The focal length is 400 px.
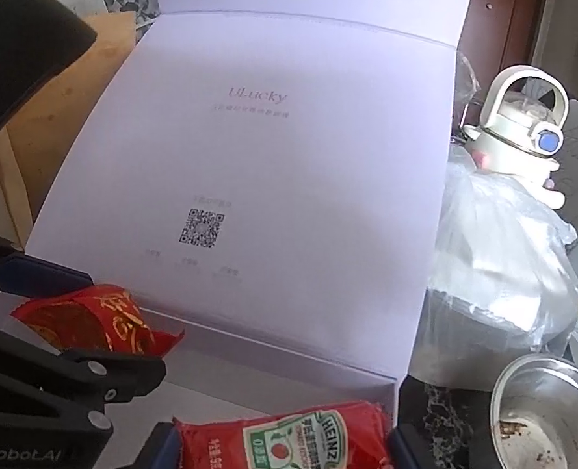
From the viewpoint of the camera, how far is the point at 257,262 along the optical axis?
188mm

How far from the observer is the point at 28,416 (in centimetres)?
7.0

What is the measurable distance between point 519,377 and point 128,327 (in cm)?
19.8

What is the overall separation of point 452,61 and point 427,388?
21.9cm

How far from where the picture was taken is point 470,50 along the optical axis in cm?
320.3

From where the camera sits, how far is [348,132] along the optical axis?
8.39 inches

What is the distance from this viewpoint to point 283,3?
0.840 feet

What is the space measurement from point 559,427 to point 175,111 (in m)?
0.308

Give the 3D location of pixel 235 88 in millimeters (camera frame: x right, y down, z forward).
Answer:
(-32, -91, 233)

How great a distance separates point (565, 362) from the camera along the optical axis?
0.181m

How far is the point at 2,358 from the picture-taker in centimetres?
8.3

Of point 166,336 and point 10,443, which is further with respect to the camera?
point 166,336

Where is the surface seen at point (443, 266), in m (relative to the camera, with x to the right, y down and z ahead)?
(0.075, 0.013, 0.183)

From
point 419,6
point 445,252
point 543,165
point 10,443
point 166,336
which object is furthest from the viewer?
point 543,165

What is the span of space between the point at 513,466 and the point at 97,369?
0.759 ft

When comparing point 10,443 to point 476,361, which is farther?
point 476,361

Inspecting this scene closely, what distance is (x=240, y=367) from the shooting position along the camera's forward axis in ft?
0.614

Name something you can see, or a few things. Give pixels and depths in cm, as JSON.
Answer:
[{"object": "red Heinz ketchup sachet", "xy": [285, 457], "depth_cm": 10.4}]
